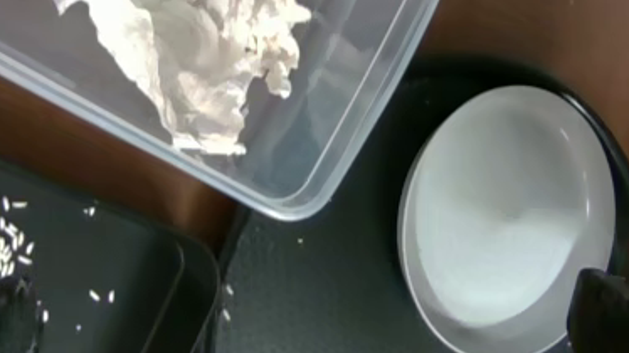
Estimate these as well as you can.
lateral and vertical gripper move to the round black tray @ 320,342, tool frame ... Right 1 cm, then down 20 cm.
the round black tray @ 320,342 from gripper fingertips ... 26 cm.
